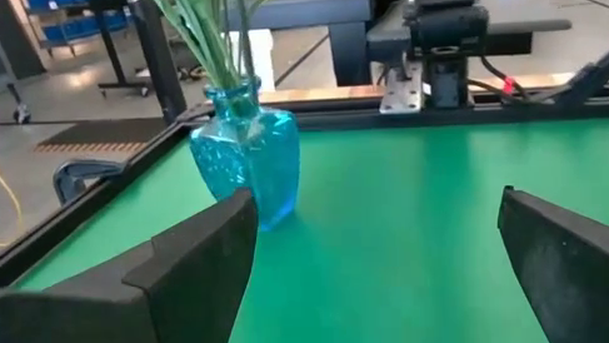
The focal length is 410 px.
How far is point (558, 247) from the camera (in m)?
0.082
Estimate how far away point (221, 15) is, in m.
0.296
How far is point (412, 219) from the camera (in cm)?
33.6
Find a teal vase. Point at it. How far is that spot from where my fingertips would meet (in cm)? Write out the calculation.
Where the fingertips would meet: at (382, 206), depth ≈ 11.0 cm
Teal vase: at (245, 144), depth ≈ 30.3 cm
Ahead = object depth - fingertip depth = 30.3 - 11.0 = 19.3 cm
Right of the fingertips ≈ -8.4 cm
Down from the fingertips ≈ -1.2 cm
Straight-line distance = sqrt(ahead^2 + right^2 + down^2) = sqrt(19.3^2 + (-8.4)^2 + (-1.2)^2) = 21.1 cm
